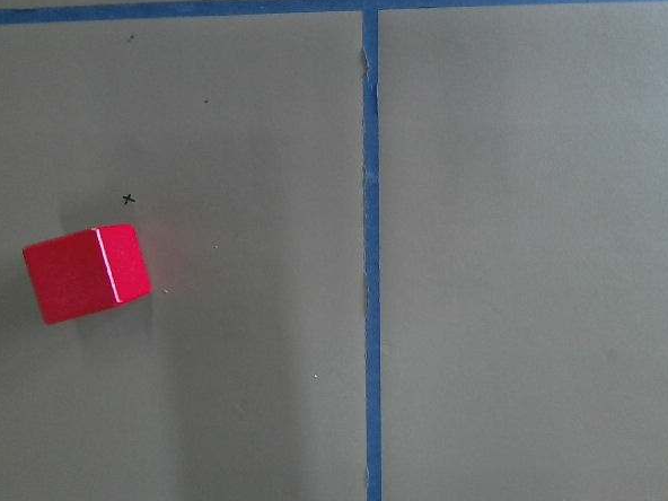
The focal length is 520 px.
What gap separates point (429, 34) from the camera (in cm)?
33.4

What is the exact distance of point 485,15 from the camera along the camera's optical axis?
0.331 m

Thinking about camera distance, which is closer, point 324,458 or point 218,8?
point 218,8

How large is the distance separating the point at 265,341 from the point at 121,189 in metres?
0.143

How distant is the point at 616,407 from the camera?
35.0 centimetres

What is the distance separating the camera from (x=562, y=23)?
0.329 meters

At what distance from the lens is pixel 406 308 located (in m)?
0.352

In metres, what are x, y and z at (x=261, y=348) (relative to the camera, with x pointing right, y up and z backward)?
(-0.050, -0.067, -0.360)

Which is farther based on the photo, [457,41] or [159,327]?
[159,327]

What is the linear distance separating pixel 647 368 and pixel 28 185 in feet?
1.431

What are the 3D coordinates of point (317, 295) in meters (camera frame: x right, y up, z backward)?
(-0.011, -0.030, -0.354)

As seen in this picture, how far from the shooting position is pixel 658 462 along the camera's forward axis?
0.351 meters

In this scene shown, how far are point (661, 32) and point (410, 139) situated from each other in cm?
17.1

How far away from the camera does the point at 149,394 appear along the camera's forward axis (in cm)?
36.8

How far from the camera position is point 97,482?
0.376 meters

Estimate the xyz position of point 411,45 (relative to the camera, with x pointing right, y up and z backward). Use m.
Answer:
(0.050, 0.132, -0.336)

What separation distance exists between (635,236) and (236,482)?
319 millimetres

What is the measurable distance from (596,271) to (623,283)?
20 mm

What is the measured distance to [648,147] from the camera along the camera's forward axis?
1.094ft

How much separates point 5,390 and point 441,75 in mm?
374
